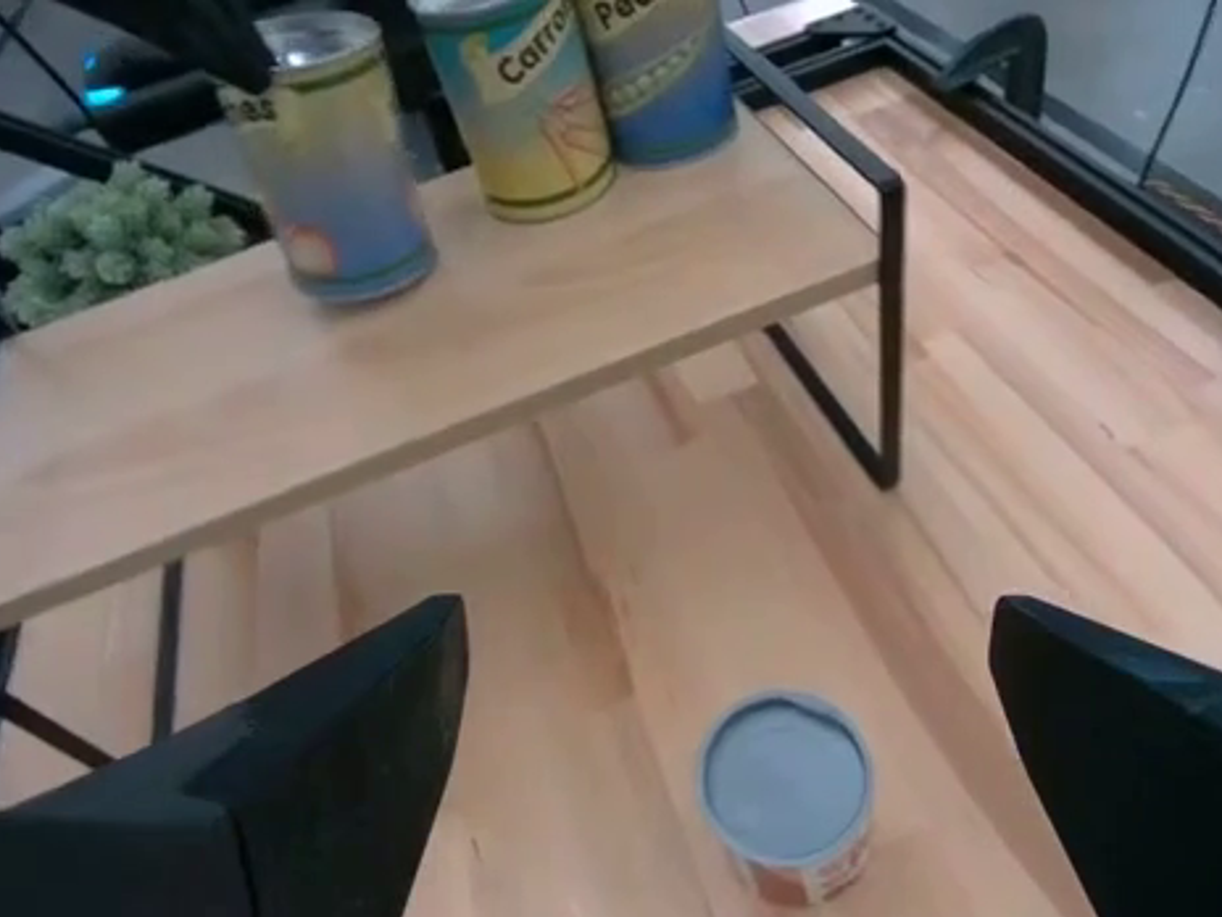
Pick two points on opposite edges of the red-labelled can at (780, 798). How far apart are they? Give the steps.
Physical size ≈ 6.0 cm
Edges: (701, 798), (870, 798)
Size in the image = 870 − 701 = 169 px
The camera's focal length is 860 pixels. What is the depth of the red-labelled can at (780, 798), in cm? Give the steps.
Distance from the camera = focal length × physical size ÷ size in the image = 860 × 6.0 ÷ 169 = 30.5 cm
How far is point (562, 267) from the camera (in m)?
0.381
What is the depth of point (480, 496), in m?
0.505
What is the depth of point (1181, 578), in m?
0.385
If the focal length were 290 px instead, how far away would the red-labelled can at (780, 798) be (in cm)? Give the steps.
Distance from the camera = focal length × physical size ÷ size in the image = 290 × 6.0 ÷ 169 = 10.3 cm
